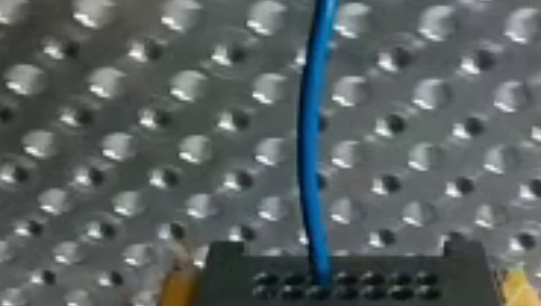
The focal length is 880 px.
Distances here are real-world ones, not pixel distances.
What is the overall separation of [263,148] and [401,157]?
36mm

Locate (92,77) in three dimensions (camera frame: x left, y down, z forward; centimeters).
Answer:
(4.4, -1.8, 22.2)

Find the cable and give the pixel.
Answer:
[313,95]

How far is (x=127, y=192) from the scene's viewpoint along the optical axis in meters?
0.245

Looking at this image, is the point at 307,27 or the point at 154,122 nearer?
the point at 307,27

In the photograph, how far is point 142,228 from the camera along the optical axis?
9.98 inches

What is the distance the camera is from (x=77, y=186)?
245mm

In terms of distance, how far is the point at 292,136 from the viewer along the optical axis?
0.229 metres

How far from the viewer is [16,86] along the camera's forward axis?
0.739ft

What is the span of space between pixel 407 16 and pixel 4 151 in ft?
0.367

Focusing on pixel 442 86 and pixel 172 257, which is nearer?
pixel 442 86

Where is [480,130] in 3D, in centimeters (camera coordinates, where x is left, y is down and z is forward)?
(-5.4, -0.6, 22.4)

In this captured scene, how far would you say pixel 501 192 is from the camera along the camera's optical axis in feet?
0.774

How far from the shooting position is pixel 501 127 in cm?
22.3

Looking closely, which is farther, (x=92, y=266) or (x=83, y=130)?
(x=92, y=266)

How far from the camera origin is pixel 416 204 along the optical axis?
0.792 ft

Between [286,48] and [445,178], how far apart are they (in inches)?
2.27

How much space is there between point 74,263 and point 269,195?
0.212 ft
